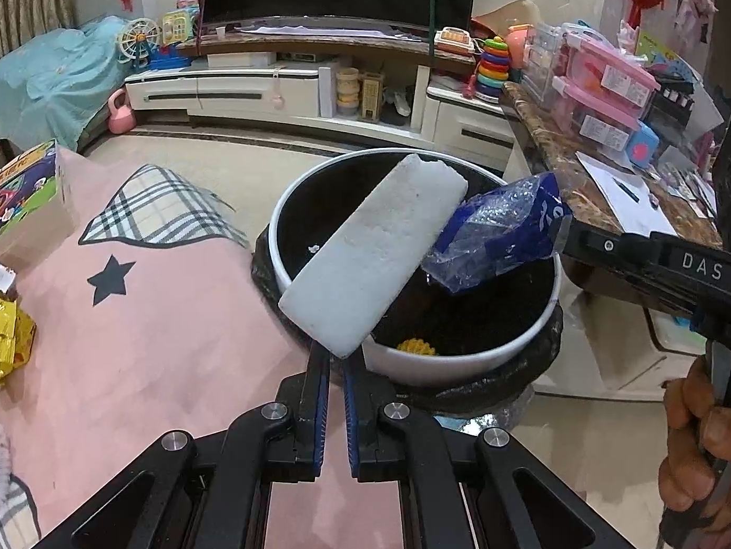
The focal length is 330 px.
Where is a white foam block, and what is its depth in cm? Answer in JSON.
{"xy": [345, 289], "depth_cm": 9.2}
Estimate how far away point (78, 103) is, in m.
1.081
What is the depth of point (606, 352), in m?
0.523
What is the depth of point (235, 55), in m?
1.078
